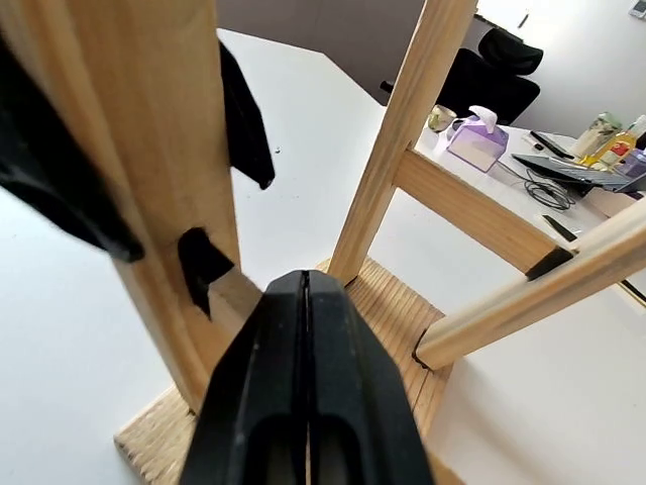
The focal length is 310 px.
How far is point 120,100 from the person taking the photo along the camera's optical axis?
6.5 cm

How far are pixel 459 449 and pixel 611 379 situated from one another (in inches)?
9.15

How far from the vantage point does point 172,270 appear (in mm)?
97

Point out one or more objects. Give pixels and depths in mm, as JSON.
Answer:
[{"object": "held leg", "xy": [150, 152], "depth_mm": 76}, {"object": "board", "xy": [389, 303], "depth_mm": 270}]

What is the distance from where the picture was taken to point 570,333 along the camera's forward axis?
0.343 m

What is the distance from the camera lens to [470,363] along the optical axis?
265 mm

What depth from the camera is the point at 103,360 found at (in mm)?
174

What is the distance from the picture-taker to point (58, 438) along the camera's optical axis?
14.6 cm

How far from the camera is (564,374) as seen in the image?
295mm

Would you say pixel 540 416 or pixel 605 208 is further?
pixel 605 208

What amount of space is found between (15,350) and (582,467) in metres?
0.393

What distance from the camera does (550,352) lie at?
12.21 inches

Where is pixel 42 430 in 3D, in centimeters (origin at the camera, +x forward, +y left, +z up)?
(14.5, 13.2, -8.2)

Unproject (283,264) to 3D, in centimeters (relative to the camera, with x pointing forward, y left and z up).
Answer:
(26.6, 2.9, -0.3)

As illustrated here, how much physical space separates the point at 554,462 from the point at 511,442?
39mm

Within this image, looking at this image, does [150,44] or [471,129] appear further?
[471,129]

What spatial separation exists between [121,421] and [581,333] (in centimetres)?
44.8

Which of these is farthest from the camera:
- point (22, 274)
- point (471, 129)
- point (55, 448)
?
point (471, 129)
